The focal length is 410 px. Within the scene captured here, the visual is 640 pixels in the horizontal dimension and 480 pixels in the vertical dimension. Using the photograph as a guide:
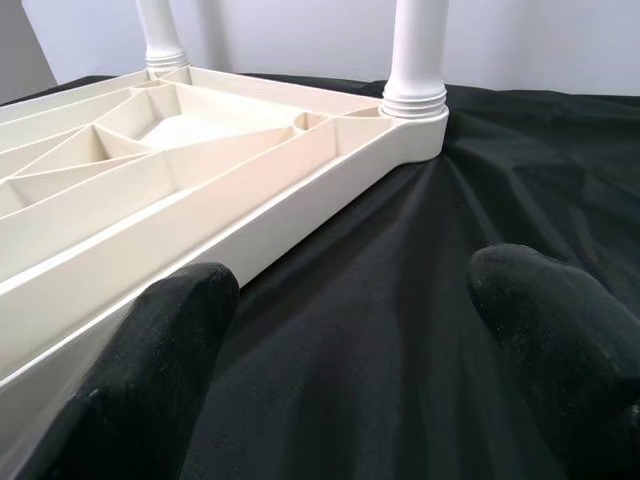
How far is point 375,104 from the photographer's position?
12.02 inches

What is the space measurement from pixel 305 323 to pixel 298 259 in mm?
46

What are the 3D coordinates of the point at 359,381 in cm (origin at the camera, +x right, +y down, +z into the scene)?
(1.5, 5.7, 15.7)

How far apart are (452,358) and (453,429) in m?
0.031

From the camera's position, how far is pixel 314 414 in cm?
14.6

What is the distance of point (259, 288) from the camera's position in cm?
20.3

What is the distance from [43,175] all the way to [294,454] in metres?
0.211

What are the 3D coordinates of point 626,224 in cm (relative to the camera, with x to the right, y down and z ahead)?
(17.5, -0.6, 22.8)

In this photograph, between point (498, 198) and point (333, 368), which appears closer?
point (333, 368)

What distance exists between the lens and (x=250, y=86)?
1.270ft

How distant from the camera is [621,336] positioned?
0.200 feet

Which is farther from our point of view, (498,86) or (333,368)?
(498,86)

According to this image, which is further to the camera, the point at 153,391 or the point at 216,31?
the point at 216,31

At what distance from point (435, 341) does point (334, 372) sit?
46 millimetres

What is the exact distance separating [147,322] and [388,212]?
208mm

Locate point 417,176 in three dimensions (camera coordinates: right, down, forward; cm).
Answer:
(7.1, -4.3, 29.5)

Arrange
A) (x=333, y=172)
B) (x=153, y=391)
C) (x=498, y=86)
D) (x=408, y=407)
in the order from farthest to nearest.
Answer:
(x=498, y=86)
(x=333, y=172)
(x=408, y=407)
(x=153, y=391)

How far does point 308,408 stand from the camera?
14.8cm

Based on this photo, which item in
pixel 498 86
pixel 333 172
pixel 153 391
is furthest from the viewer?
pixel 498 86

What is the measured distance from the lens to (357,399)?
0.151 meters

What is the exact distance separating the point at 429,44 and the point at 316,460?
248 millimetres

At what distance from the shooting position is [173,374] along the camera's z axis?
6.8 cm

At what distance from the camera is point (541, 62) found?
404mm
